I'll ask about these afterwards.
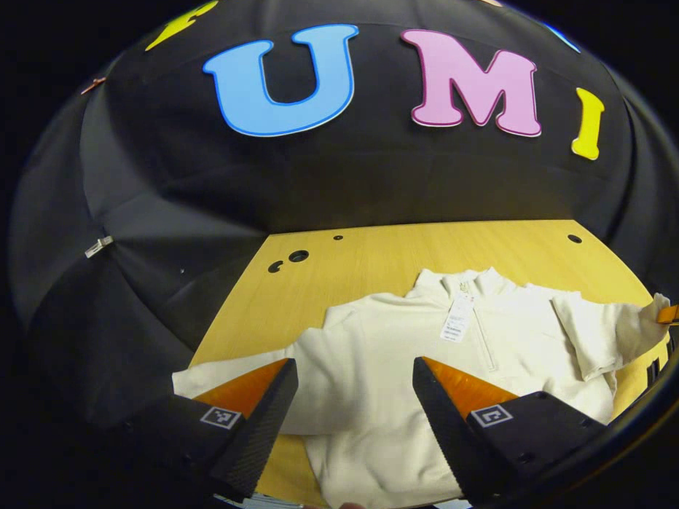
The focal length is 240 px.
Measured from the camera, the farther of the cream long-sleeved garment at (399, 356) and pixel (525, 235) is pixel (525, 235).
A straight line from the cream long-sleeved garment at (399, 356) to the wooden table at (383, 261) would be 27.4 cm long.
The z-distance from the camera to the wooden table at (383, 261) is 53.6 cm.
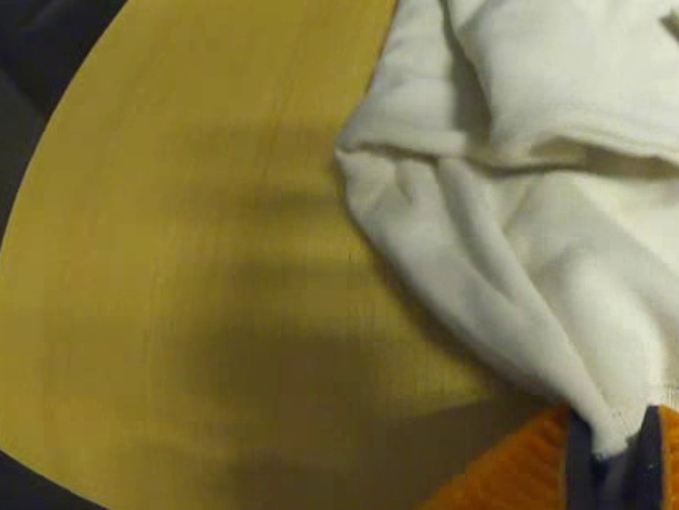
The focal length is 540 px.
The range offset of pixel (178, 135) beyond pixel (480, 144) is 9.5 cm.
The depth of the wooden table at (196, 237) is 25.7 cm.
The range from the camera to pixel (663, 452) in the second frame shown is 9.7 cm.
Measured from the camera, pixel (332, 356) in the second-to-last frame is 31.6 cm away.
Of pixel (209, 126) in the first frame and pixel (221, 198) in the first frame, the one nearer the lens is pixel (209, 126) in the first frame.
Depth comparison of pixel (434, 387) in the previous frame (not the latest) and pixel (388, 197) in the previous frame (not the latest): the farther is pixel (388, 197) in the previous frame (not the latest).
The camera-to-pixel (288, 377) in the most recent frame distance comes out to 20.9 cm.
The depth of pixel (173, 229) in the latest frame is 26.5 cm.
